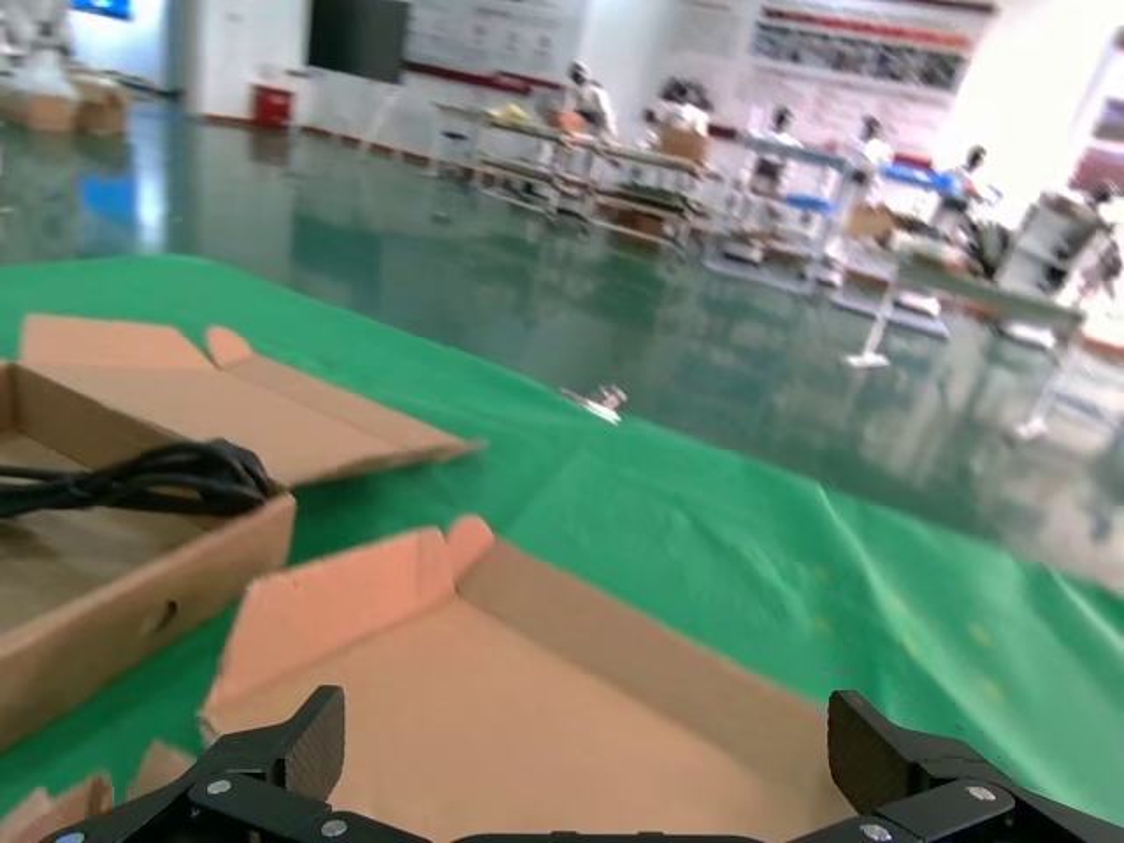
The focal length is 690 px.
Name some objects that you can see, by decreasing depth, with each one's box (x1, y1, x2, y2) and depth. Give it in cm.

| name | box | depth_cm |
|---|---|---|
| red bin | [253, 84, 295, 128] | 623.8 |
| wall poster | [406, 0, 587, 83] | 568.0 |
| brown cardboard carton | [70, 76, 132, 135] | 524.1 |
| brown cardboard carton | [660, 126, 710, 165] | 503.1 |
| wall poster | [671, 0, 992, 158] | 466.3 |
| brown cardboard carton | [847, 205, 897, 241] | 362.1 |
| open cardboard box | [0, 316, 471, 746] | 37.7 |
| black cable | [0, 441, 270, 520] | 35.4 |
| brown cardboard carton | [202, 518, 852, 839] | 34.4 |
| brown cardboard carton | [0, 743, 193, 843] | 21.6 |

